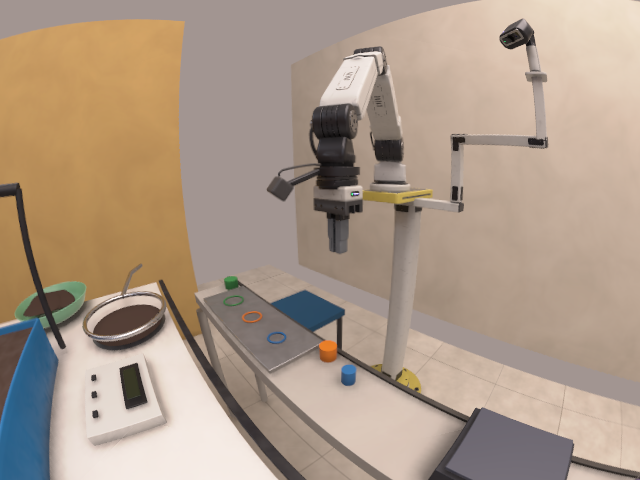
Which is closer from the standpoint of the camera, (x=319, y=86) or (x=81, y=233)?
(x=81, y=233)

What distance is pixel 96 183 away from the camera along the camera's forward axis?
3.590ft

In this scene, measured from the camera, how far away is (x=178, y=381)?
46.5cm

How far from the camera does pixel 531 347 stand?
1.26 m

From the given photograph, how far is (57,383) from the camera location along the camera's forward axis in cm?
34.7

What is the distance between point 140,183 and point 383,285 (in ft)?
6.45

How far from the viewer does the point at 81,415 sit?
0.973 ft

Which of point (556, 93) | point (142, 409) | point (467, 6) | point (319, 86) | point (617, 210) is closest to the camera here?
point (142, 409)

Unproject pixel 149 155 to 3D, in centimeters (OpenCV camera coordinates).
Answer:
(-100.9, -50.0, 128.3)

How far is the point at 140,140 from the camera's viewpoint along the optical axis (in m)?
1.22

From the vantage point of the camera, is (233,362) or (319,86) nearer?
(233,362)

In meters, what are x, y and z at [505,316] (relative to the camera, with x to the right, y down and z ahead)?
(1.232, 0.508, 1.403)

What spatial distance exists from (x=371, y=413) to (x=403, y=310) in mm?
659

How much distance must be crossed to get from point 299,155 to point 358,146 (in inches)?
31.61

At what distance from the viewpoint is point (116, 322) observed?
63.1 centimetres

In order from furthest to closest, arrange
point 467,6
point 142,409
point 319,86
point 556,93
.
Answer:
point 319,86 > point 467,6 > point 556,93 > point 142,409

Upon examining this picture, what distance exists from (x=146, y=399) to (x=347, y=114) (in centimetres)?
60.4

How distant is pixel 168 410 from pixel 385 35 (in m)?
2.41

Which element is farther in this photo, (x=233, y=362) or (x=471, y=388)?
(x=233, y=362)

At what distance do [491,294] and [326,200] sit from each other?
1.62 meters

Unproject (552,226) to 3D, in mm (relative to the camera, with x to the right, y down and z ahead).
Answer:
(1332, -77, 1099)

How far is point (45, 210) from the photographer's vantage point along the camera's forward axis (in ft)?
2.92

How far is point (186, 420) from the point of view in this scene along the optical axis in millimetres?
368
